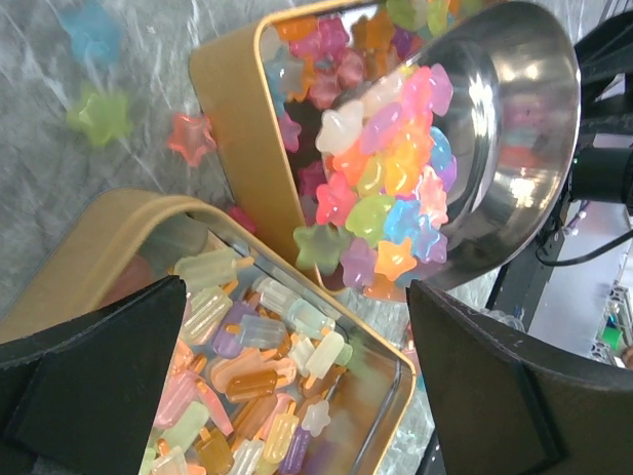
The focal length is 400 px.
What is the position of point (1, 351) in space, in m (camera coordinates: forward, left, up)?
(0.077, 0.062, -0.022)

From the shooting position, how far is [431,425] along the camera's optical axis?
14.94 inches

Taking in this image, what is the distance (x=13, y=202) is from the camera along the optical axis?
0.136 m

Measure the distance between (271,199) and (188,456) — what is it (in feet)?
0.431

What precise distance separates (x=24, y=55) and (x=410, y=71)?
13.7 centimetres

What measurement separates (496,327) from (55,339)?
100mm

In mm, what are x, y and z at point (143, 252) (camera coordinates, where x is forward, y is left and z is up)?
(152, 66, -6)

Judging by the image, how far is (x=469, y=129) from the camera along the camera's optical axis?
21.3cm

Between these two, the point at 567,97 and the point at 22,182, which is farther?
the point at 567,97

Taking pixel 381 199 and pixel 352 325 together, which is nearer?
pixel 381 199

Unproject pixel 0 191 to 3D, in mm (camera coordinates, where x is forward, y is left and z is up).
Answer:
(133, 107, 16)

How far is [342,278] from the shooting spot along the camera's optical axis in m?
0.177

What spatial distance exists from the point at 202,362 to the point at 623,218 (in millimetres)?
873

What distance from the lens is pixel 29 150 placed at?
13.6 cm

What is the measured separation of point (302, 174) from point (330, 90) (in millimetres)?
52

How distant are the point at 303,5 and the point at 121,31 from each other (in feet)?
0.305

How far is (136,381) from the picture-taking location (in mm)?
109

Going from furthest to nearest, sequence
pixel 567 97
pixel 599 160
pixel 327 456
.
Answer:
pixel 599 160
pixel 327 456
pixel 567 97

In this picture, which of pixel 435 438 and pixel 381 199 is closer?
pixel 381 199

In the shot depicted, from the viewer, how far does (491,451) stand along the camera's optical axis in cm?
8.1

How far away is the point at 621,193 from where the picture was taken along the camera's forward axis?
0.433m

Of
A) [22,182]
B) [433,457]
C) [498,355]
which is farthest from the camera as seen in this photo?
[433,457]

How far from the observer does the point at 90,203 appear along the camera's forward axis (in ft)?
0.499
